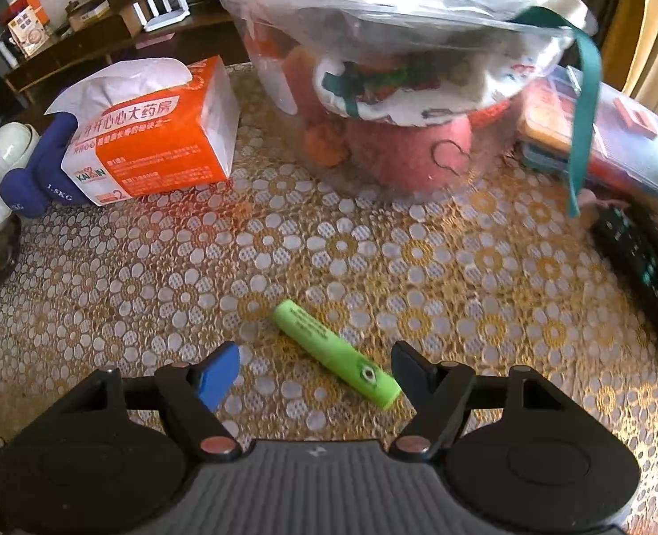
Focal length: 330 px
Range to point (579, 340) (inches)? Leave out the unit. 6.8
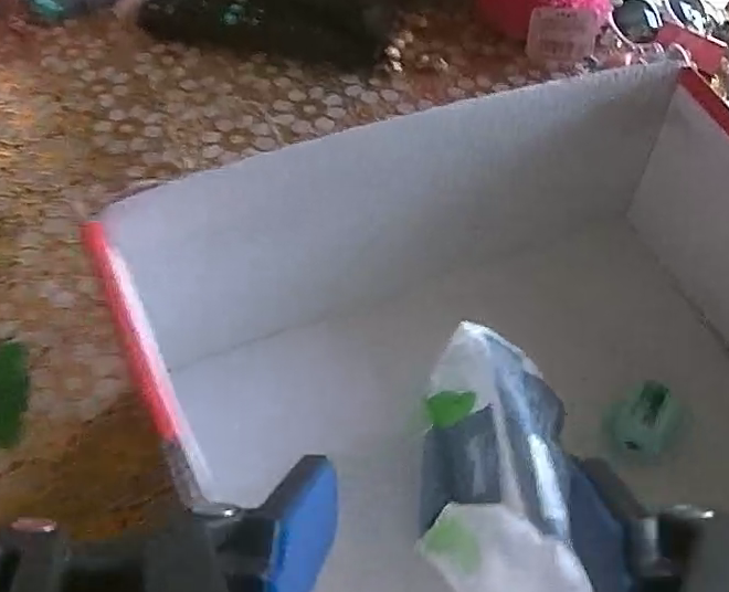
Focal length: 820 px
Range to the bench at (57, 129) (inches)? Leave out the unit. 18.1
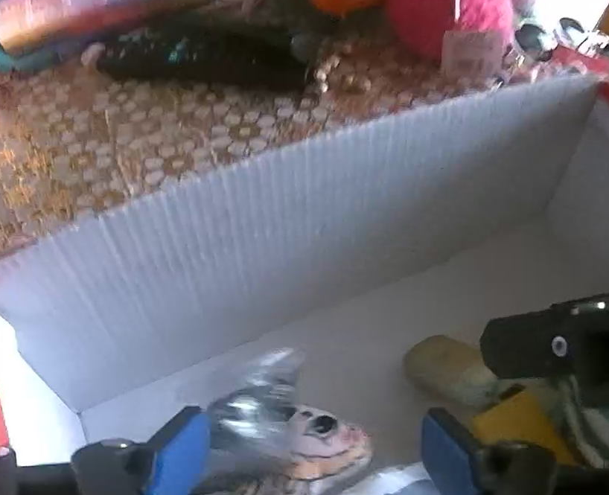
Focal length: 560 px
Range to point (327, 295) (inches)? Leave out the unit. 10.2
